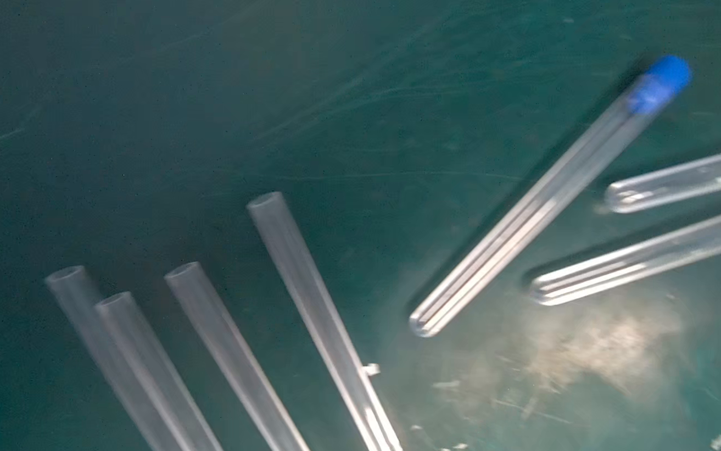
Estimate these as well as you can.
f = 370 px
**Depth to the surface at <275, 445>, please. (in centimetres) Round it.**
The surface at <275, 445> sits 20 centimetres from the camera.

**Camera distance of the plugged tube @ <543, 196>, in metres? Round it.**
In camera coordinates, the plugged tube @ <543, 196> has a depth of 0.18 metres.

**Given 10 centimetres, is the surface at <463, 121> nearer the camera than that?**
No.

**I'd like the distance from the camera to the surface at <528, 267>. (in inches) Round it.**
From the viewpoint of this photo, the surface at <528, 267> is 7 inches away.

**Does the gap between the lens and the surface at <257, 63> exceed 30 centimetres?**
No.

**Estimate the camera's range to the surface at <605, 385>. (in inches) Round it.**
The camera is separated from the surface at <605, 385> by 7 inches.

